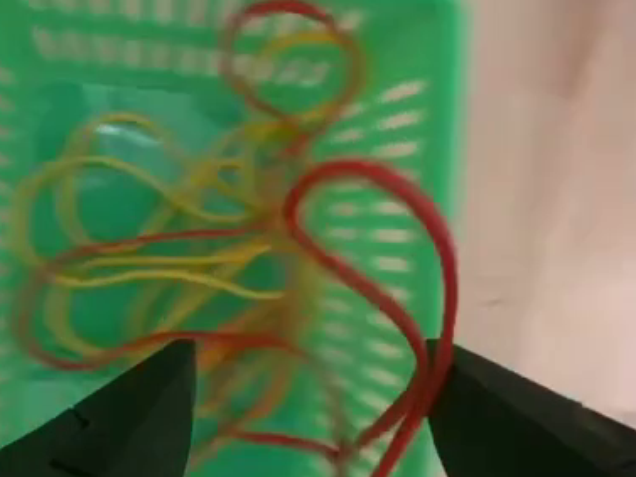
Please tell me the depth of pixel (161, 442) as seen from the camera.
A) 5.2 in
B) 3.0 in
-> B
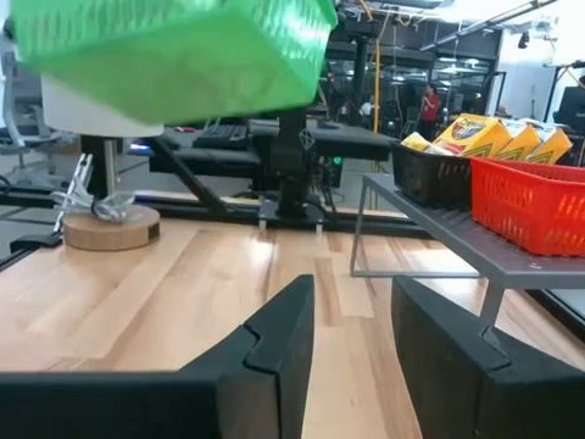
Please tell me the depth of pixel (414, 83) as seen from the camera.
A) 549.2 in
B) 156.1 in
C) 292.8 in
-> B
